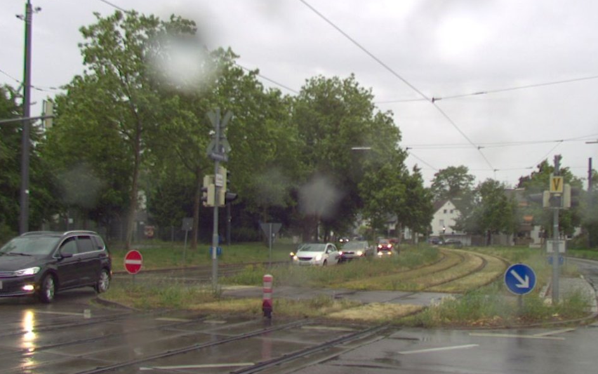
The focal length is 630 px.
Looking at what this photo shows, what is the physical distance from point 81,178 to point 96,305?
116 ft

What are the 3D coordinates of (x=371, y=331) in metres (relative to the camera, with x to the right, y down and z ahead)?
(1.27, 2.47, 10.99)

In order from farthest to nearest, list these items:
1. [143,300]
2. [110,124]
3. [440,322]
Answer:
[110,124] → [143,300] → [440,322]

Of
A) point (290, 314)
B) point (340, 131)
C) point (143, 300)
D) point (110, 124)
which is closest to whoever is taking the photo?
point (290, 314)

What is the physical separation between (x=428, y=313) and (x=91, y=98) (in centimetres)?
2520

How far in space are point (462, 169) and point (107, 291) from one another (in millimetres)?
9039

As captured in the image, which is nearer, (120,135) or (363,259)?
(120,135)

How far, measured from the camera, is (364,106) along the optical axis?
185 ft

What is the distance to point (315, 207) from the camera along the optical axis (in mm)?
59956

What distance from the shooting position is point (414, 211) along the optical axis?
137 feet

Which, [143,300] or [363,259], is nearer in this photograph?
[143,300]

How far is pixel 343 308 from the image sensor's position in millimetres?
14544

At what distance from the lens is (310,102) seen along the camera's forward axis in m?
62.3

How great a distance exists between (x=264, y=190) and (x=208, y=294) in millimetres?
34957

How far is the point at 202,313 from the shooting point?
13238 millimetres

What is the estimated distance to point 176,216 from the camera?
55.7m

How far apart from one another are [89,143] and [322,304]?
26981 millimetres

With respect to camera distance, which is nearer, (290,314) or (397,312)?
(290,314)

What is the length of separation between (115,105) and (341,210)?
39445 millimetres

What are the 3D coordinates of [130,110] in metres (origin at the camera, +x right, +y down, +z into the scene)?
(-8.30, -3.68, 31.57)

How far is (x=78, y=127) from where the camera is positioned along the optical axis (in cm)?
3129

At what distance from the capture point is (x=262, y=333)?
1202 cm

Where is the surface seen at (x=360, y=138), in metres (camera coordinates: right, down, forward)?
(5.28, -4.01, 54.67)
